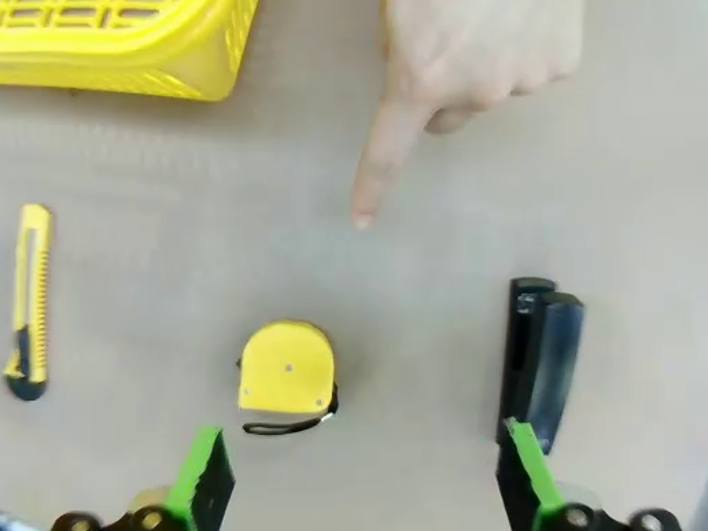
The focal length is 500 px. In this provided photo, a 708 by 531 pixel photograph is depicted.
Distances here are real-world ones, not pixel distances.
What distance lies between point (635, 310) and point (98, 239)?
1.297ft

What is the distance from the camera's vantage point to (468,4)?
172 millimetres

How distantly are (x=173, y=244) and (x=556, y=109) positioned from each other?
0.282m

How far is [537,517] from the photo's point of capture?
0.093 m

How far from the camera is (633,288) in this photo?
1.101 feet

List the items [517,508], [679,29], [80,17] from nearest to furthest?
[517,508] → [80,17] → [679,29]

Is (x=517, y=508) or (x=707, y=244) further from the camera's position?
(x=707, y=244)

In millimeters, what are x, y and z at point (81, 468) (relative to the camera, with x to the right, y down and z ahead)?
(-209, 154, 319)

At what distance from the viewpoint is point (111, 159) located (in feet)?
1.014

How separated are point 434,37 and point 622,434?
1.087 ft

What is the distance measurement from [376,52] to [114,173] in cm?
19.5

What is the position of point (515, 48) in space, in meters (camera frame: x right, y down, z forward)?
(0.066, -0.089, 0.184)

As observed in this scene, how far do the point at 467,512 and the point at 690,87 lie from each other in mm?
390

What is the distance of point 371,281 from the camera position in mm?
324

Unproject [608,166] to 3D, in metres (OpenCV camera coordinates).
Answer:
(0.187, -0.074, 0.329)

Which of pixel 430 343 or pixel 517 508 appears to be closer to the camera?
pixel 517 508

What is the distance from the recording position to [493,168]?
324 mm

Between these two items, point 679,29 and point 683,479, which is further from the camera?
point 683,479

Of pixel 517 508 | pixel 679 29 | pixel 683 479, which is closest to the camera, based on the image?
pixel 517 508

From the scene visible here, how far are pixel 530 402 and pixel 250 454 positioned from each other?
19.2 cm

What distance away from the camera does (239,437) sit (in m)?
0.324

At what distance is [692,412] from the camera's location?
34.6 centimetres

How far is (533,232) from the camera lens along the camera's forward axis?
32.8 centimetres
